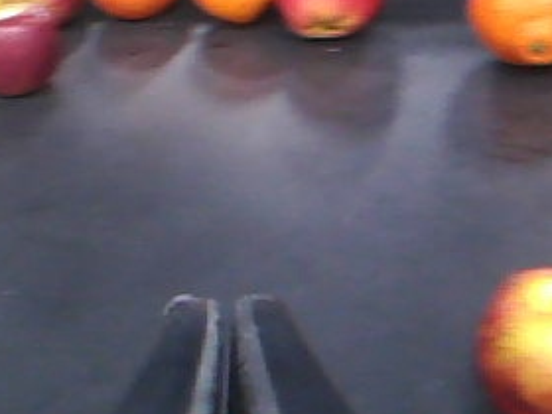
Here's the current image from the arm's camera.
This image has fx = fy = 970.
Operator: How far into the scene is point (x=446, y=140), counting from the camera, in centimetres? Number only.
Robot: 69.0
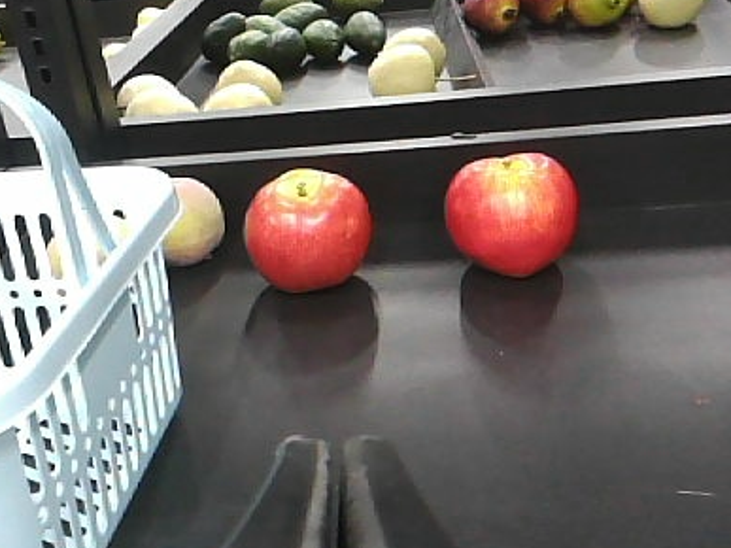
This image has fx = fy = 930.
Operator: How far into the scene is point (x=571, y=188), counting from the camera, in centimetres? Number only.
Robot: 69.5
